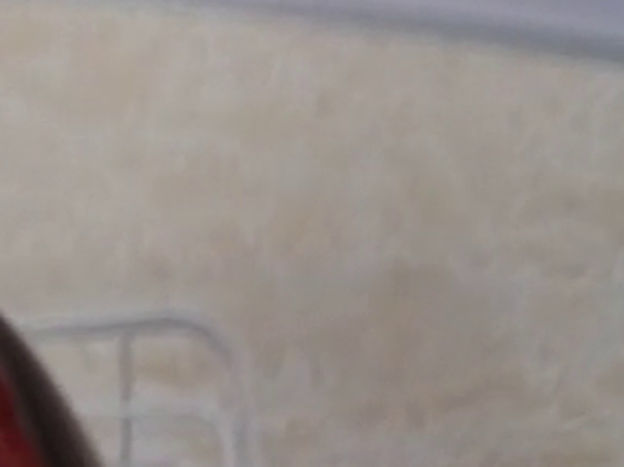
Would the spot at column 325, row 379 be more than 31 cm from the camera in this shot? yes
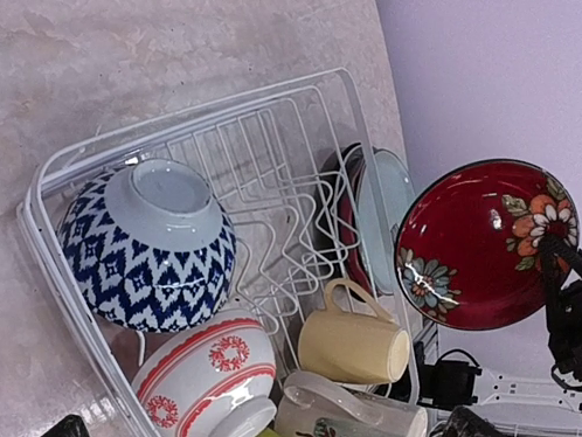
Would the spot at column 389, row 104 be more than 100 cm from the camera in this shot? no
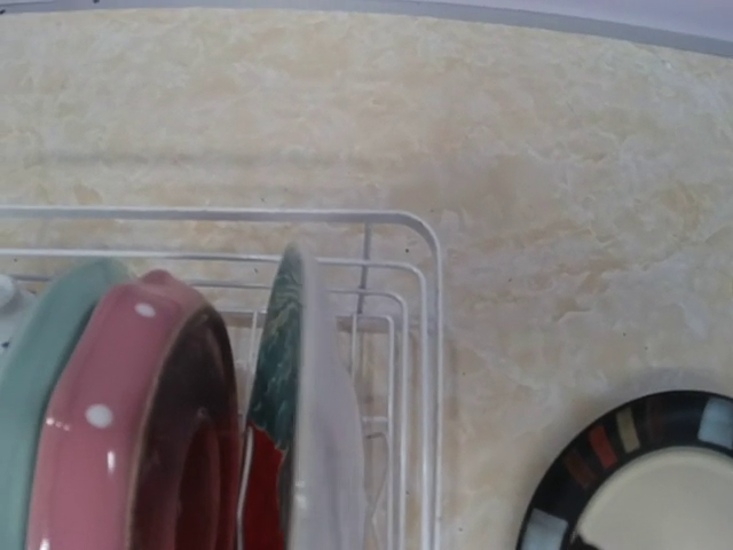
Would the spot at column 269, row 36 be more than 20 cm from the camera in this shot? yes
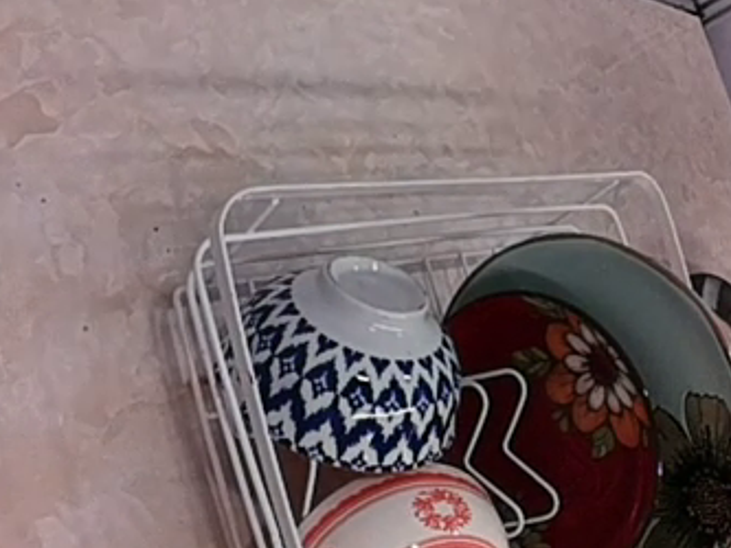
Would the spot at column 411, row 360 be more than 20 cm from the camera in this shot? yes
